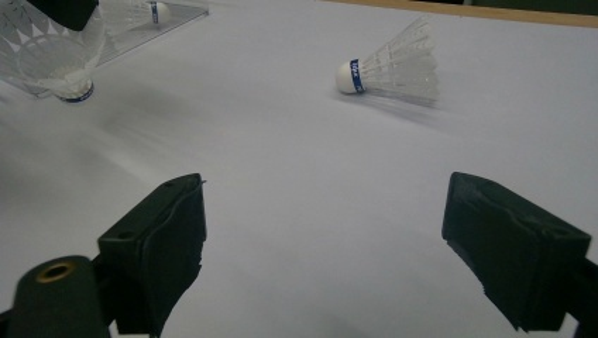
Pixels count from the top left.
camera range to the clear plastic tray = 376 millimetres
